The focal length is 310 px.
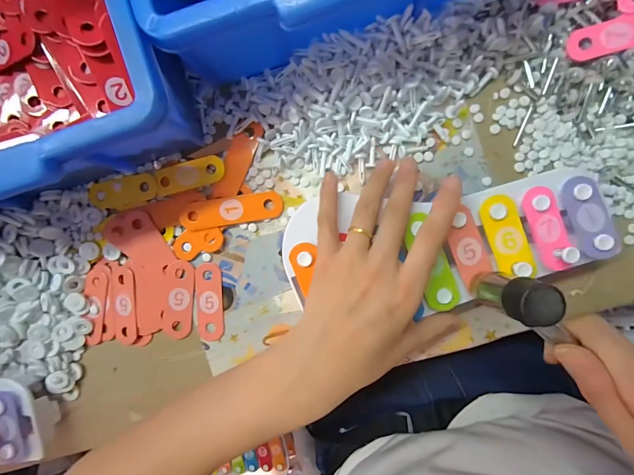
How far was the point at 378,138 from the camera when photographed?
24.6 cm

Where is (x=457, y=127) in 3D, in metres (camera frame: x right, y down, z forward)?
(0.114, -0.089, 0.248)

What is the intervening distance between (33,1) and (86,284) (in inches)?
8.56

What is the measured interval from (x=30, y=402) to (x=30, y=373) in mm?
25

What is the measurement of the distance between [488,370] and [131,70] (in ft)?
1.097

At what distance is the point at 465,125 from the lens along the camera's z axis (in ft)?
0.814

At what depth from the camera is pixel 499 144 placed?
0.809 feet

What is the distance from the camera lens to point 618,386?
0.500 feet

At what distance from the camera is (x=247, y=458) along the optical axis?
60.5cm

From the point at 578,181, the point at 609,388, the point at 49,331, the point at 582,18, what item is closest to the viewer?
the point at 609,388

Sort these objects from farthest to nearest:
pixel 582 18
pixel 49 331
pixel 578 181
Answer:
pixel 49 331 → pixel 582 18 → pixel 578 181

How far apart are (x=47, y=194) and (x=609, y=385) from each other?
407 mm

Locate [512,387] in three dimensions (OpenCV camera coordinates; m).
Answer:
(0.161, 0.124, 0.252)

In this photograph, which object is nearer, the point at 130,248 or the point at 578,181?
the point at 578,181

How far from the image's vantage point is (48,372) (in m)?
0.270

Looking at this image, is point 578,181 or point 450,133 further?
point 450,133

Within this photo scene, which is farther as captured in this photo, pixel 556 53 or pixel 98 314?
pixel 98 314

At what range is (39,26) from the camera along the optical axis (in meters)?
0.219

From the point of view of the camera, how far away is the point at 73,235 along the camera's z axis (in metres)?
0.268

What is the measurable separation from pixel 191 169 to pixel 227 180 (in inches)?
1.23

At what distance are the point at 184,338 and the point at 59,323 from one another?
0.355 feet

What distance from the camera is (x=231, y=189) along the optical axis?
0.859 feet

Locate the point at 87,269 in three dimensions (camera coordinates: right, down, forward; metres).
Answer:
(-0.203, 0.028, 0.271)
